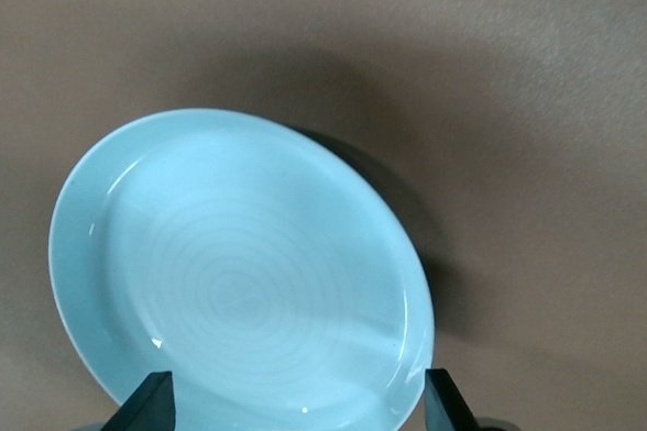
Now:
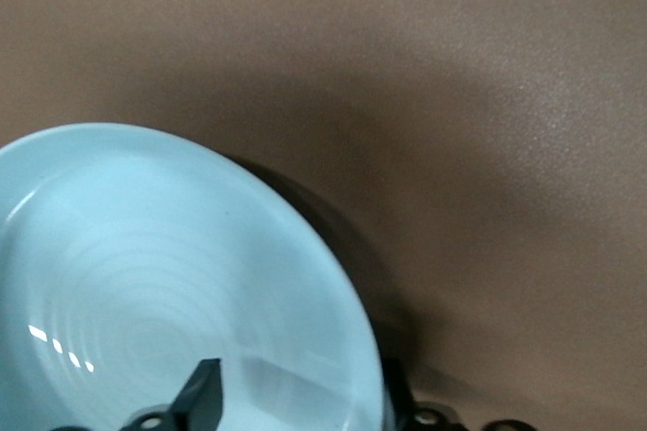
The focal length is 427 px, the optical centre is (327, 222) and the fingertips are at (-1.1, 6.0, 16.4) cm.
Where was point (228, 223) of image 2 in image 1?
[285, 183]
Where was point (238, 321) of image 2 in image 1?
[303, 267]
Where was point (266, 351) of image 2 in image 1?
[330, 292]
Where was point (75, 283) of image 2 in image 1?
[163, 247]
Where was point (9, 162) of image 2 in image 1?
[103, 153]
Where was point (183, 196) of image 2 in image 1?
[247, 163]
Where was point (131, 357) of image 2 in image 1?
[215, 306]
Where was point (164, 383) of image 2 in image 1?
[244, 325]
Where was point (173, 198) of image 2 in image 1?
[238, 166]
